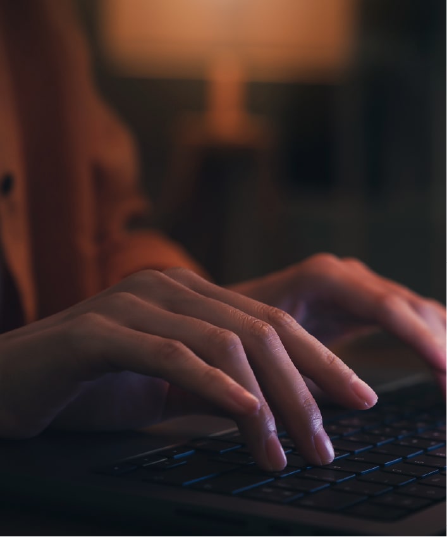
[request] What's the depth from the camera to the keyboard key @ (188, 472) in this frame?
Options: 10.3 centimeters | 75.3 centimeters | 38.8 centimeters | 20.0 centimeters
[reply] 38.8 centimeters
